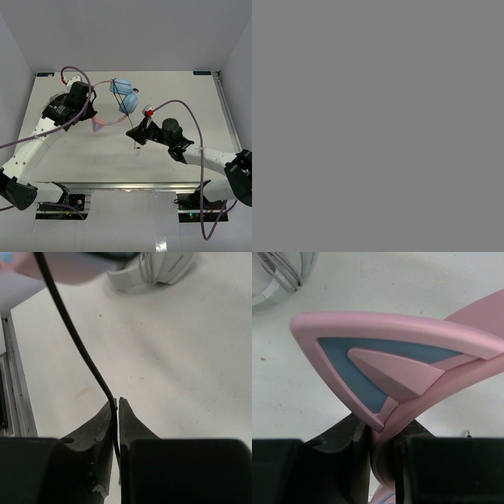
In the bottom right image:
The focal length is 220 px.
### please estimate depth for the pointed cat ear at 386,360
(in inches) Round it.
3 inches.

### Give the depth of the spot at 298,364 relative to the camera. (in inches) Round it.
15 inches.

### Measure how far the spot at 467,396 and the pointed cat ear at 386,360 are from each other. (in inches) Round it.
15 inches.

### So how far away from us is the spot at 407,300 in this picture? (in inches) Round it.
15 inches.

### Depth of the spot at 279,252 from the viewer? (in inches) Round it.
11 inches.

### What depth would a depth sensor at the camera report for the spot at 413,276? (in inches) Round it.
15 inches.

